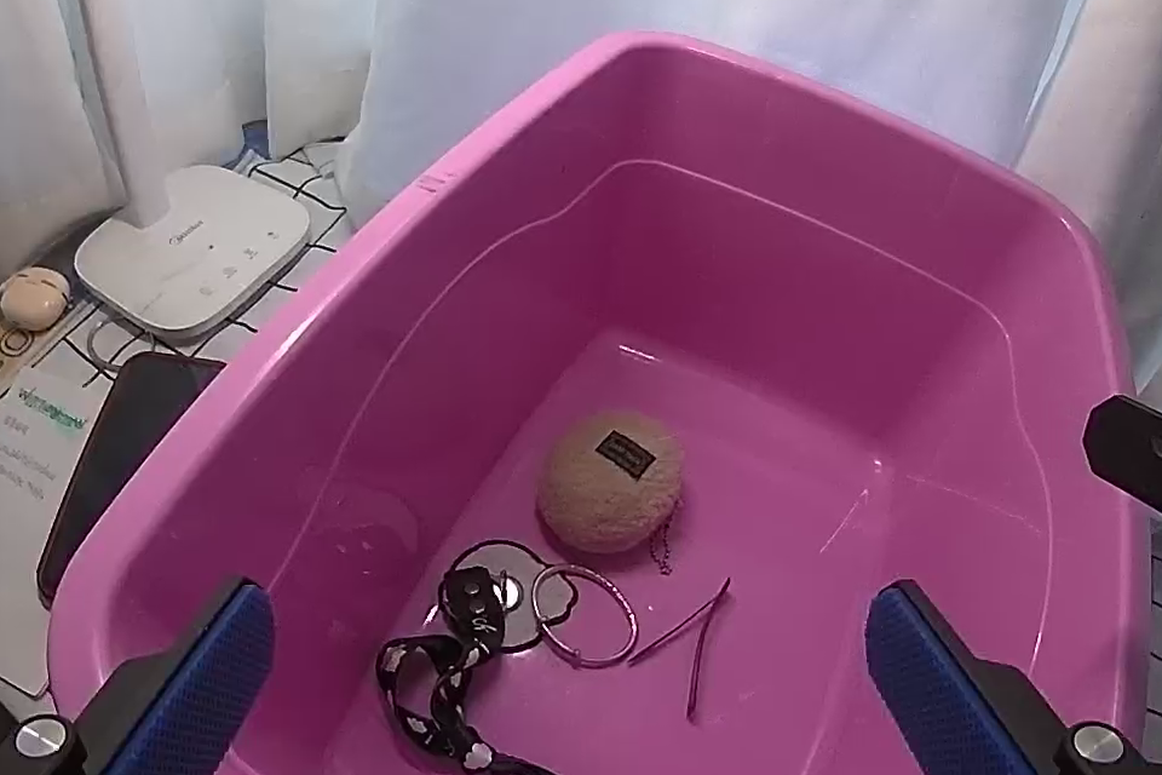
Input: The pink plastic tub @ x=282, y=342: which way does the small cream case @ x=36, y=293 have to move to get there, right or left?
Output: right
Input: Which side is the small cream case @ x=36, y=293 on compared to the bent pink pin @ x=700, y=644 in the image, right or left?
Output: left
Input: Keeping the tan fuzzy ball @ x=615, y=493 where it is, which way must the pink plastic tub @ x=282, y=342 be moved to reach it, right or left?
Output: right
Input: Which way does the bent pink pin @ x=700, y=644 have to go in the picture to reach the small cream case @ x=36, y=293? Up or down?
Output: up
